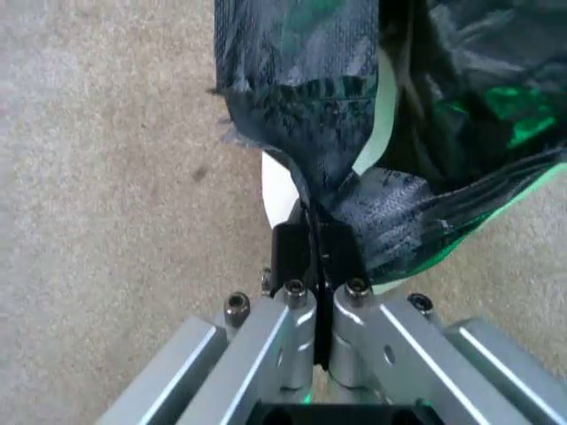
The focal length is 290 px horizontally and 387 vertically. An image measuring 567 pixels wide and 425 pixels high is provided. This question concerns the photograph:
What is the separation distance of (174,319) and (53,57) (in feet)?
1.08

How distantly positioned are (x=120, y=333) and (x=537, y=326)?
0.46 metres

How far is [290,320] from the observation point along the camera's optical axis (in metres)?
0.08

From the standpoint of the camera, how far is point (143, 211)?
0.32m

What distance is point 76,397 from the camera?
244mm

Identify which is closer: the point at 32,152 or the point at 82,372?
the point at 82,372

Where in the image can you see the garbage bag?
(301, 97)

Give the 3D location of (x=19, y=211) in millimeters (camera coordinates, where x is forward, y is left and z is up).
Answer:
(297, 274, 2)

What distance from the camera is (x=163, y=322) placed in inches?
10.93

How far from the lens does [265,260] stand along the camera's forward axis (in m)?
0.32

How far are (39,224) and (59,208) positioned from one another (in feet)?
0.07

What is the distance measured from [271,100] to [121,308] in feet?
0.78

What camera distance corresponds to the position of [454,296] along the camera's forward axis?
33.9 centimetres

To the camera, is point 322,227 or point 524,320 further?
point 524,320

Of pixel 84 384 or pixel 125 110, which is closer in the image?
pixel 84 384

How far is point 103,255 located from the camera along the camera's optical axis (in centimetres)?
29.3

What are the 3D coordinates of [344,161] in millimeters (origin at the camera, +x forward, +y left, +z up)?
(133, -29, 18)

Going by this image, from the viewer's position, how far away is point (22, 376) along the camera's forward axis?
24.4cm
